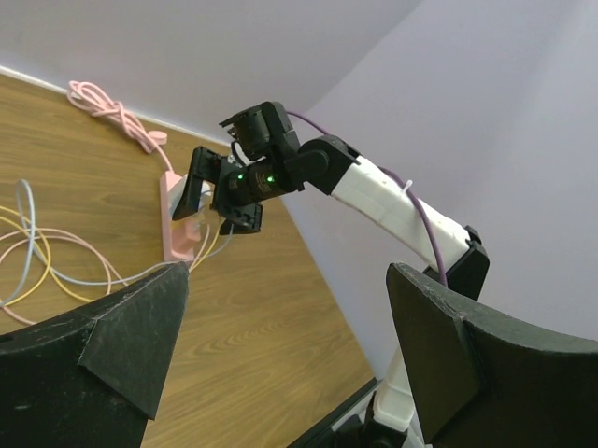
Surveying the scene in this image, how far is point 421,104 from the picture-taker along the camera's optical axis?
90.5 centimetres

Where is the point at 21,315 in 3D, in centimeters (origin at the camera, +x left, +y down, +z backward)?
(31.4, 9.6, -40.6)

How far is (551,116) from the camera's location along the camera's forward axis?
759 millimetres

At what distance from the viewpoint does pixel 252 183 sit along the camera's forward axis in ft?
1.64

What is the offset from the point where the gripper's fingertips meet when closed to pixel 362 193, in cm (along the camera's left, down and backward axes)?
(-8.2, -6.1, -31.1)

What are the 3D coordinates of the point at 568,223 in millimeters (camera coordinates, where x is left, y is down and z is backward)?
(-542, -12, -734)

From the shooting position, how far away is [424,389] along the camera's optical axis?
11.2 cm

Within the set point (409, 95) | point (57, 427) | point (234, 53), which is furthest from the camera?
point (409, 95)

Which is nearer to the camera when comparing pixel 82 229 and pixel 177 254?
pixel 82 229

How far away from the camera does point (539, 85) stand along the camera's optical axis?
77.3 cm

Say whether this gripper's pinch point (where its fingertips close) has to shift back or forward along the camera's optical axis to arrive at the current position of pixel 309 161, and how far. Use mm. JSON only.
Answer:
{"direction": "forward", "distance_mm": 301}

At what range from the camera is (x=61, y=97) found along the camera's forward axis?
64.5 centimetres

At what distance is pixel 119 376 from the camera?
0.311 feet

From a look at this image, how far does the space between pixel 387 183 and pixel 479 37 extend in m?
0.62

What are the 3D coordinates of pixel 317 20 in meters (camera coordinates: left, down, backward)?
(-0.035, -0.468, -0.811)

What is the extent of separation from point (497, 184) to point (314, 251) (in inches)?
19.10

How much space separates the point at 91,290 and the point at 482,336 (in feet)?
1.70

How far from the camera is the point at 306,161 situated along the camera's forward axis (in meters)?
0.45

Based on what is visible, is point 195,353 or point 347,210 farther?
point 347,210

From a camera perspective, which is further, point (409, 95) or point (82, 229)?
point (409, 95)

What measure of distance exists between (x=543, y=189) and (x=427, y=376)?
2.671 feet

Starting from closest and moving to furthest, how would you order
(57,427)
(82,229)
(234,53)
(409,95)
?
1. (57,427)
2. (82,229)
3. (234,53)
4. (409,95)

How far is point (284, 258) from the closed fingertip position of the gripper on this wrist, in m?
0.75

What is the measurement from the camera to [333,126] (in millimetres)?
1035

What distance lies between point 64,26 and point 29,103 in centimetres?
13.6

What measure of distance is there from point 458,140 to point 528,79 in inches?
7.23

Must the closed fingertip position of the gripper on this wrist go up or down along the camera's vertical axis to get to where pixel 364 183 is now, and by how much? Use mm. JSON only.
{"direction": "up", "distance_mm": 73}
